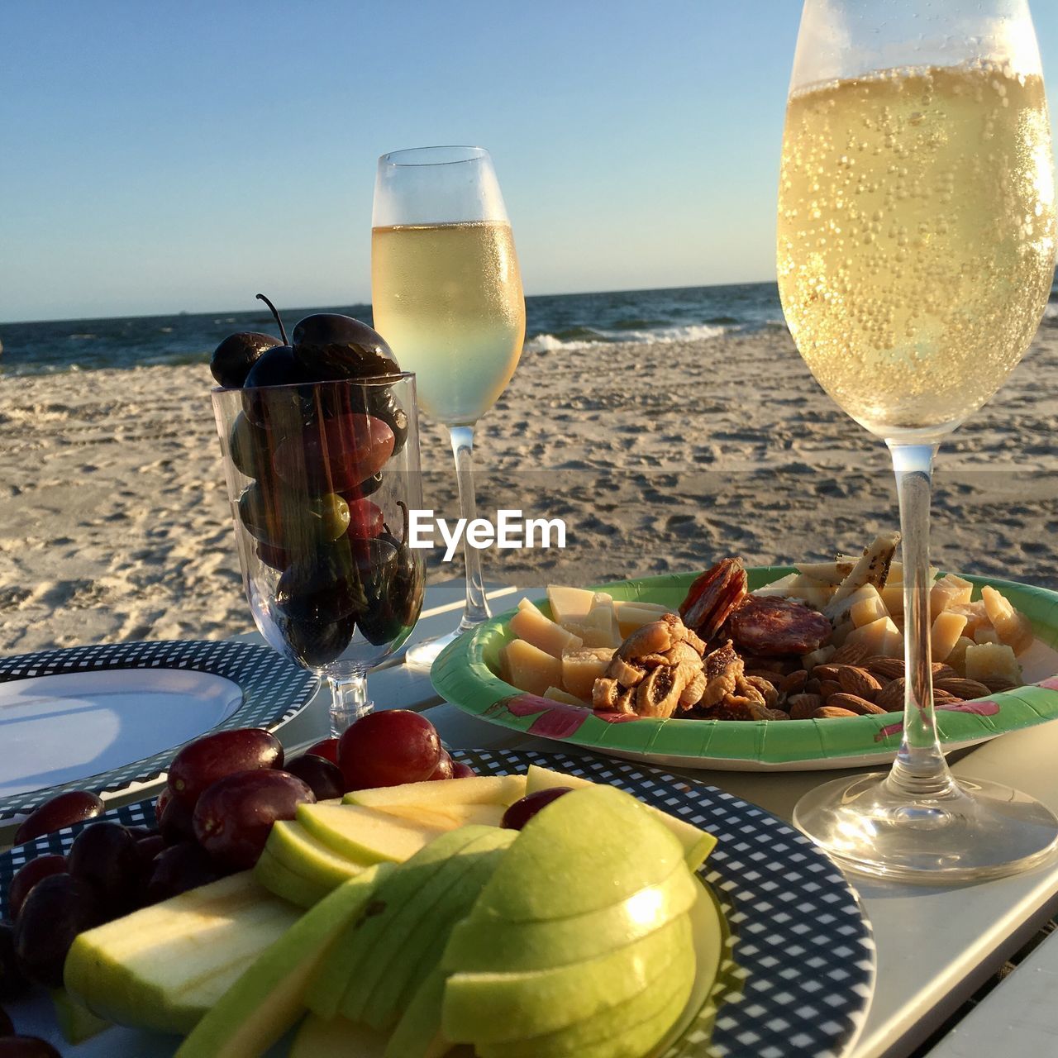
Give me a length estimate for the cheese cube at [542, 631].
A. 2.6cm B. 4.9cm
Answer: A
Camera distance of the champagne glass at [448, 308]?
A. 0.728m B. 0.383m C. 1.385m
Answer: A
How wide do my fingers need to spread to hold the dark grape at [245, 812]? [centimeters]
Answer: 2.0cm
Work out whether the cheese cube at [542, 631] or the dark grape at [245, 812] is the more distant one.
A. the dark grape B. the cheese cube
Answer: B
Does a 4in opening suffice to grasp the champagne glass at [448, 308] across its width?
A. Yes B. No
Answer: A
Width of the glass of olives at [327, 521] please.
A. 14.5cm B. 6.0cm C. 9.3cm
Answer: B
